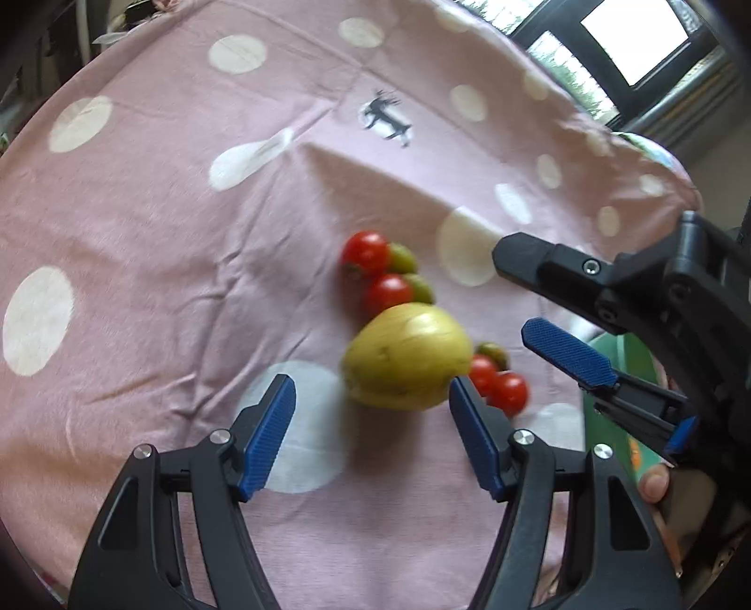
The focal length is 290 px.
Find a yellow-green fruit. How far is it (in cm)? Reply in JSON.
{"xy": [407, 357], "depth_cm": 12.3}
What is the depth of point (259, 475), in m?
0.072
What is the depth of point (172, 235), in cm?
13.6
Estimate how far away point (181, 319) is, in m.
0.102
